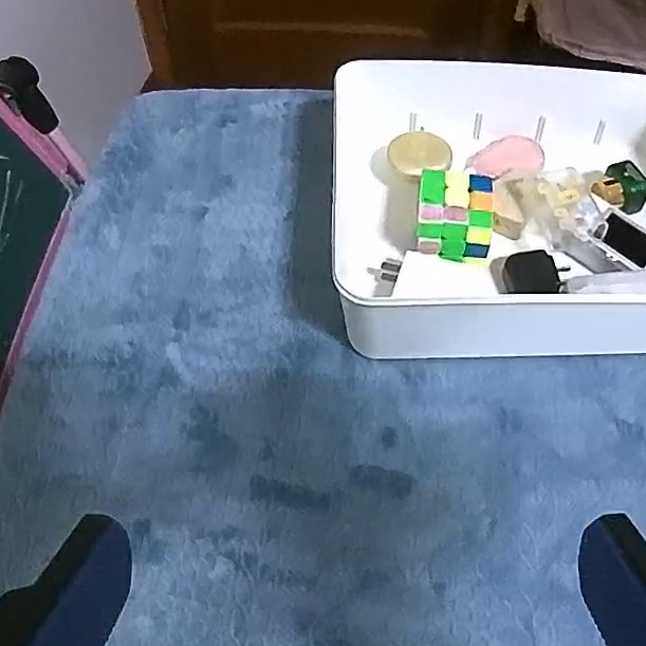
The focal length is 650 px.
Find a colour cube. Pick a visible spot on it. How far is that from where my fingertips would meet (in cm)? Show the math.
Where the fingertips would meet: pixel (348, 517), depth ≈ 13.1 cm
Colour cube: pixel (455, 202), depth ≈ 45.5 cm
Forward = object depth − fingertip depth = 45.5 − 13.1 = 32.4 cm
Right of the fingertips ≈ 7.6 cm
Down from the fingertips ≈ -13.9 cm
Distance = √(forward² + right² + down²) = √(32.4² + 7.6² + (-13.9)²) = 36.1 cm
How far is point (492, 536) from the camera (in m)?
0.387
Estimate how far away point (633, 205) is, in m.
0.503
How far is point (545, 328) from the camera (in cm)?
40.9
